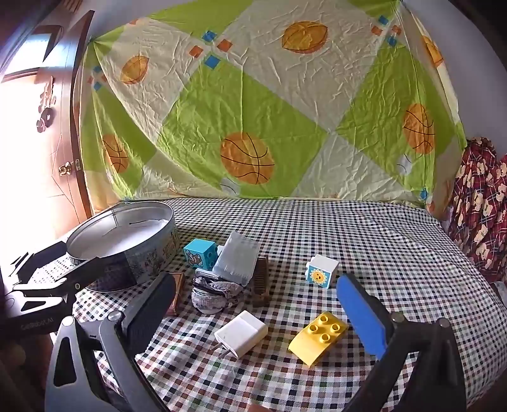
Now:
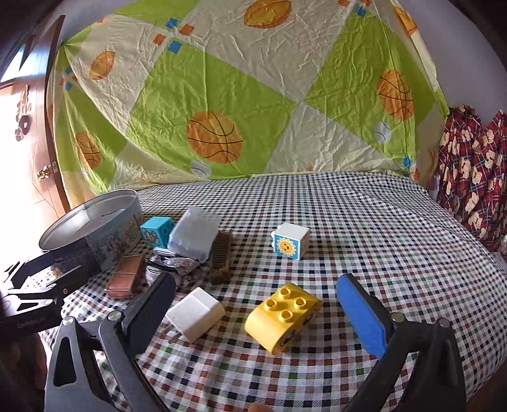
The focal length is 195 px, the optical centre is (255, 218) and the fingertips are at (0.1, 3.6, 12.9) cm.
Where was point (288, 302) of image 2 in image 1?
[326, 327]
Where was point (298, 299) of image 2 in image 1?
[334, 325]
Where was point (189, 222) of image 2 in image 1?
[233, 249]
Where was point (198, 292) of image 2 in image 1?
[245, 314]
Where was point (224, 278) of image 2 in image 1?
[265, 302]
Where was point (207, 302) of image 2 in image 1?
[255, 324]
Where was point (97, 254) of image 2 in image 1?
[135, 268]
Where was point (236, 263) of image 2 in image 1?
[274, 288]
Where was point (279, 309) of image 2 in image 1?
[319, 333]
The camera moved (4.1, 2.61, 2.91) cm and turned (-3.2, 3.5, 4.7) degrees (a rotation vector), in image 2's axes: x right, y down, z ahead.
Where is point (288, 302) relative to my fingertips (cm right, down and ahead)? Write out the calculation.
Match in image 1: (326, 327)
Lens distortion: too large to triangulate
Estimated depth ≈ 13.9 cm
Right of the camera ≈ 2.5 cm
Down from the camera ≈ 6.5 cm
Offset = (right, down, depth) - fingertips = (2.5, 6.5, 13.9) - (0.1, 3.6, 12.9) = (2.4, 2.9, 1.0) cm
If I closed now, would that point be between the fingertips? no
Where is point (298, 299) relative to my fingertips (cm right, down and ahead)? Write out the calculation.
Match in image 1: (334, 325)
Lens distortion: too large to triangulate
Estimated depth ≈ 13.8 cm
Right of the camera ≈ 3.3 cm
Down from the camera ≈ 6.3 cm
Offset = (right, down, depth) - fingertips = (3.3, 6.3, 13.8) - (0.1, 3.6, 12.9) = (3.2, 2.7, 0.9) cm
If I closed now, would that point be between the fingertips? no
